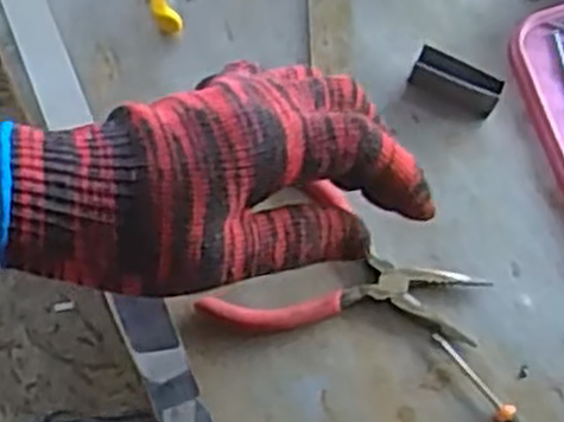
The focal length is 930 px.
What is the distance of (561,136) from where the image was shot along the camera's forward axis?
1.809 feet

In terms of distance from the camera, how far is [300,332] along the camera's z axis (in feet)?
1.681

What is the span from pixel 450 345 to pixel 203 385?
135mm

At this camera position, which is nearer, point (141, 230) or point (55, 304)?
point (141, 230)

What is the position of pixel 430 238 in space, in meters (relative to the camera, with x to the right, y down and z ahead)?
(0.084, 0.016, 0.529)

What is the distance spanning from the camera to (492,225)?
0.536 m

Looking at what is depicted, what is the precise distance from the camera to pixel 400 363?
1.669 feet

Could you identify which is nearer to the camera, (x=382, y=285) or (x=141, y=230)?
(x=141, y=230)

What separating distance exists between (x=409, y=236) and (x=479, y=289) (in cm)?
4.8

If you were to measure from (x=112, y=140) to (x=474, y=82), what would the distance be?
25.7 cm

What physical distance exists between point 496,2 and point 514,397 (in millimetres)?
240

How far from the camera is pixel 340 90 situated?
14.94 inches

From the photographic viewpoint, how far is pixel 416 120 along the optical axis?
55.4 centimetres

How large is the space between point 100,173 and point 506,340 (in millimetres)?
271

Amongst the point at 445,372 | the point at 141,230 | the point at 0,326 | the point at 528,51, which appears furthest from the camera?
the point at 0,326

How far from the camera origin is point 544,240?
1.750 feet

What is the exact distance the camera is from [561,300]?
52.2cm

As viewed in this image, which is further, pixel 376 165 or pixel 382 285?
pixel 382 285

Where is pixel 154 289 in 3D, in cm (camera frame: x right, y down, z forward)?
(-4.8, 3.0, 35.5)

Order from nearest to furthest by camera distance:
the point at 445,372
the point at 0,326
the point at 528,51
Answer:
the point at 445,372
the point at 528,51
the point at 0,326

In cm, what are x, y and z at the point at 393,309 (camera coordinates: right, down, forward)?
(6.1, 5.4, 51.5)

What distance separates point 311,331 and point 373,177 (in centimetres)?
16.6

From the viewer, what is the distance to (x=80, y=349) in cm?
125.4
